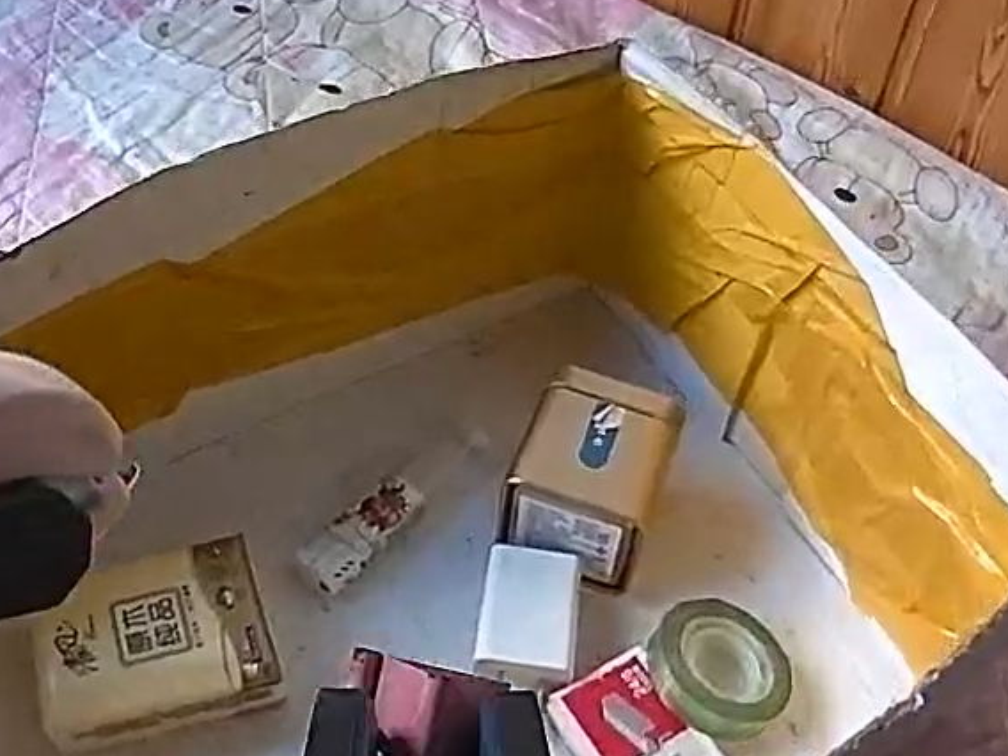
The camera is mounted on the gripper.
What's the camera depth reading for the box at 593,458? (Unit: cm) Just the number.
33.3
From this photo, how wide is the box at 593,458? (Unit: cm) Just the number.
4.5
